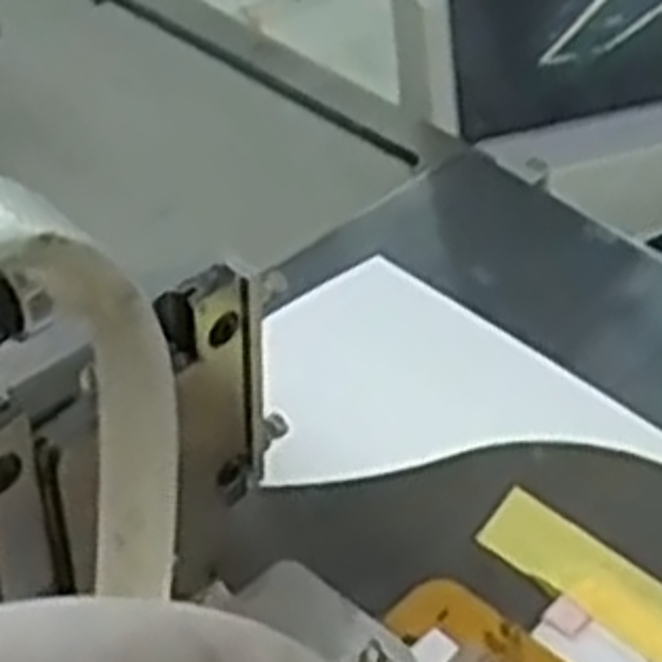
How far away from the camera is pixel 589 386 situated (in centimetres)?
47.3

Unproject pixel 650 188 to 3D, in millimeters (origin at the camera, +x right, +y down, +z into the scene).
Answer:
(163, -73, 722)

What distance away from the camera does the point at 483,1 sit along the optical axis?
0.66 m

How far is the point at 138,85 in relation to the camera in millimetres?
615

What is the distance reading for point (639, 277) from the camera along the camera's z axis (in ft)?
1.67

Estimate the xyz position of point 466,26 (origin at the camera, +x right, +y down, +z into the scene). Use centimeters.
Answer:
(6.4, -14.3, 66.7)

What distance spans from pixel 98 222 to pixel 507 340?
161 mm

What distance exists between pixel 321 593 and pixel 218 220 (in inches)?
7.53

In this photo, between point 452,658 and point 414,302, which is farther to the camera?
point 414,302

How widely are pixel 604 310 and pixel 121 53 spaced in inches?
10.20

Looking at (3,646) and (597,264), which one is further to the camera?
(597,264)

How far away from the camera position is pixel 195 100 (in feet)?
2.00

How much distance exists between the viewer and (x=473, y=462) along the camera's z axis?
44.4 cm

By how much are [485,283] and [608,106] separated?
234 millimetres

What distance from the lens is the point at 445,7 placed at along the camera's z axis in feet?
2.13

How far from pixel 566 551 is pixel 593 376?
0.08 m

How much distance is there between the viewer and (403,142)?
591mm

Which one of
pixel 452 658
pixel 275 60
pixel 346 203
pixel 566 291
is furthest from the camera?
pixel 275 60

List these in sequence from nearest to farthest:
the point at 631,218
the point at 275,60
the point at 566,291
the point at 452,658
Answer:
the point at 452,658 < the point at 566,291 < the point at 275,60 < the point at 631,218

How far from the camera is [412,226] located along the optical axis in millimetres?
531

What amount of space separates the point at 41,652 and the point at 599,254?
0.46 m

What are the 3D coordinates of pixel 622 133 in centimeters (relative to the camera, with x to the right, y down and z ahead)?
(14.7, -9.9, 71.2)

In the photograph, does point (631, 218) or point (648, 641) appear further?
point (631, 218)
